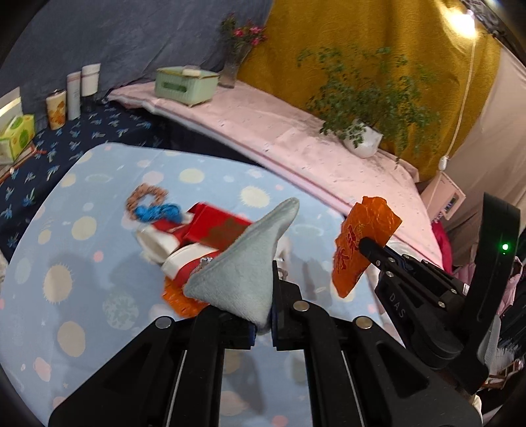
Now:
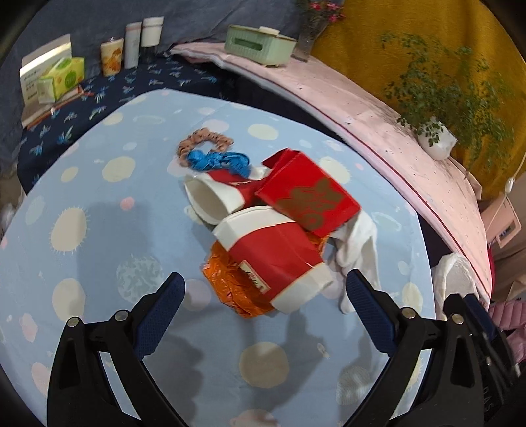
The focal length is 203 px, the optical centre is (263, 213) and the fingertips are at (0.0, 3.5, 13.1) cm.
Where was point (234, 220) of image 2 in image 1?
[173, 258]
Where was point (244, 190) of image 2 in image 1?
[178, 235]
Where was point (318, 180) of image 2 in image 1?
[225, 220]
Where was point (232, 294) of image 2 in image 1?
[186, 309]
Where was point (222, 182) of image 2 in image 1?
[162, 230]
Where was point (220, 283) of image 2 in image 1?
[176, 303]
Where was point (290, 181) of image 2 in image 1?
[206, 224]
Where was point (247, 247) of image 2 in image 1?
[185, 275]
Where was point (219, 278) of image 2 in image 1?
[174, 300]
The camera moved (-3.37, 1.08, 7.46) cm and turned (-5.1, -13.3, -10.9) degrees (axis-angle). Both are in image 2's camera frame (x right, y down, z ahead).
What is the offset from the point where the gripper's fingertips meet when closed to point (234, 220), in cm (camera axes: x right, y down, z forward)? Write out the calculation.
Match in image 1: (173, 258)
Lens distortion: too large to triangulate
Depth by eye ≈ 15.2 cm
Right of the camera = (x − centre x) × depth ÷ focal length = (234 − 263) × 15.2 ÷ 203 = -2.2 cm
Down from the camera = (y − centre y) × depth ÷ focal length = (220 − 213) × 15.2 ÷ 203 = 0.5 cm
Offset = (right, down, depth) − fingertips = (-2.2, 0.5, 15.2) − (0.0, 3.5, 13.1) = (-2.2, -3.0, 2.1) cm
Would closing now pinch that exact spot? no
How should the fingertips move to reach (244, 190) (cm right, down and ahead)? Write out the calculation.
Match in image 1: (178, 235)
Lens distortion: too large to triangulate
Depth by eye ≈ 17.5 cm
Right of the camera = (x − centre x) × depth ÷ focal length = (244 − 263) × 17.5 ÷ 203 = -1.6 cm
Down from the camera = (y − centre y) × depth ÷ focal length = (190 − 213) × 17.5 ÷ 203 = -2.0 cm
Offset = (right, down, depth) − fingertips = (-1.6, -2.0, 17.5) − (0.0, 3.5, 13.1) = (-1.6, -5.5, 4.4) cm
Would closing now pinch that exact spot? no
